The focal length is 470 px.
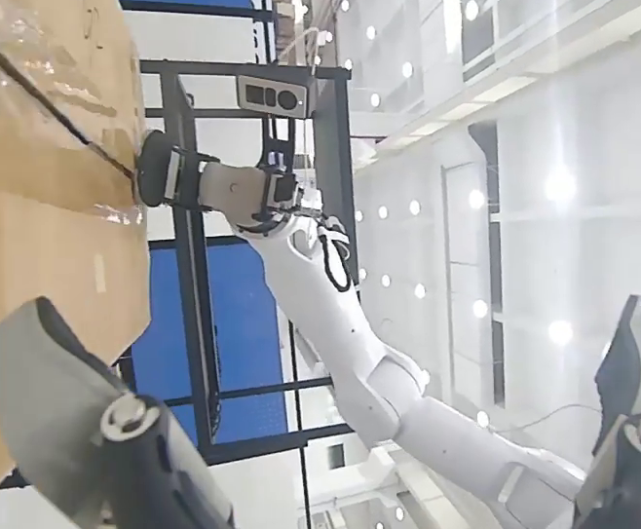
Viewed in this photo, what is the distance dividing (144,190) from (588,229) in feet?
16.805

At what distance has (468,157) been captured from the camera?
5271mm

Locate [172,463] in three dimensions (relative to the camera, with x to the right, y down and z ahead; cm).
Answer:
(-2.3, 3.2, 7.7)

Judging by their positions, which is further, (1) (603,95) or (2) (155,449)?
(1) (603,95)

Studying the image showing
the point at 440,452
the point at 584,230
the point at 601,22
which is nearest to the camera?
the point at 440,452

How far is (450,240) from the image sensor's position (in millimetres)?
5492

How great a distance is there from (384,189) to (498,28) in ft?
7.501

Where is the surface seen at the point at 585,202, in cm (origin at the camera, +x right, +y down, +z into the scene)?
(279.6, -67.4, 458.3)

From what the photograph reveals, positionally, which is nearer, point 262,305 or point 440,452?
point 440,452

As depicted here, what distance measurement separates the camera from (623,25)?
4024mm

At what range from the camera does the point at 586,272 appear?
4.626 metres

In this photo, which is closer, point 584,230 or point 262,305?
point 262,305

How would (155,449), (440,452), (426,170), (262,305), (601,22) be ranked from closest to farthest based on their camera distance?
(155,449), (440,452), (262,305), (601,22), (426,170)

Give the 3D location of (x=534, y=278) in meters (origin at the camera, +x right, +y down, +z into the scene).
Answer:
(2.370, 0.147, 4.913)

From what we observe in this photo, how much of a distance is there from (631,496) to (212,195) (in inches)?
15.86

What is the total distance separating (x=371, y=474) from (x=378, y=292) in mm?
2293

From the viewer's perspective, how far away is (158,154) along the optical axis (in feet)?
1.303

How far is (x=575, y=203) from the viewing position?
462.6 centimetres

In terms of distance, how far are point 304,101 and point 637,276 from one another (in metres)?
5.063

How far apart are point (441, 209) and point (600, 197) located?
179.8cm

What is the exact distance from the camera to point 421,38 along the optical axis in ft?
16.766

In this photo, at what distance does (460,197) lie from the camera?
5374 mm

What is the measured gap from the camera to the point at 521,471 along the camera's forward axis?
1.875 feet
